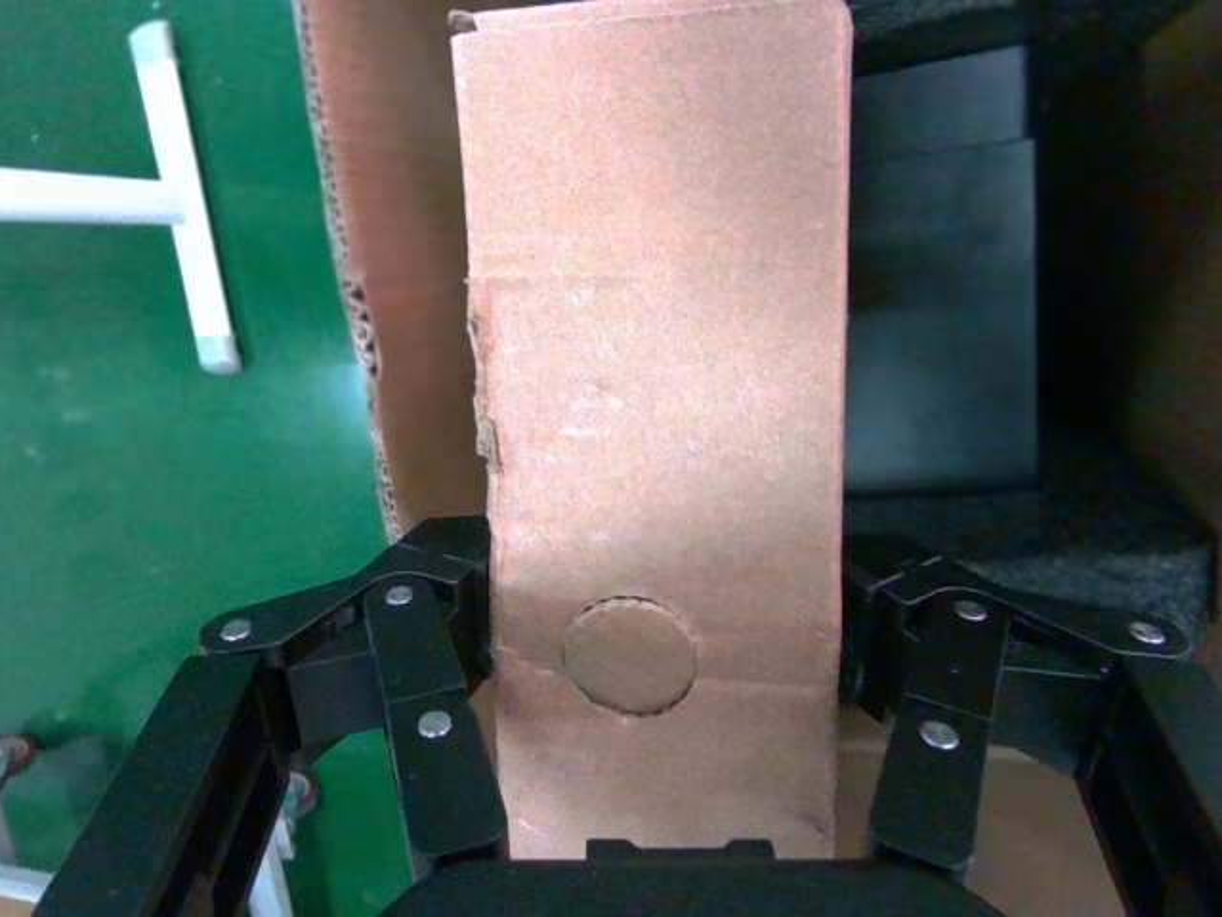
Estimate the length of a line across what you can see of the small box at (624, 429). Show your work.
Actual size ≈ 5.5 cm
Opposite edges: (478, 429), (842, 429)
Size in pixels = 842 − 478 = 364 px
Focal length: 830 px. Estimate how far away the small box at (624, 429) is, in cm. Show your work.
Distance = focal length × actual size / size in pixels = 830 × 5.5 / 364 = 12.5 cm
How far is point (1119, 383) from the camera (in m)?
0.42
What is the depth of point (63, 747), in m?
1.85
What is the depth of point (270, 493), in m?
1.46
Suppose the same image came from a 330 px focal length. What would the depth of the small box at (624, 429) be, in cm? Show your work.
Distance = focal length × actual size / size in pixels = 330 × 5.5 / 364 = 5.0 cm
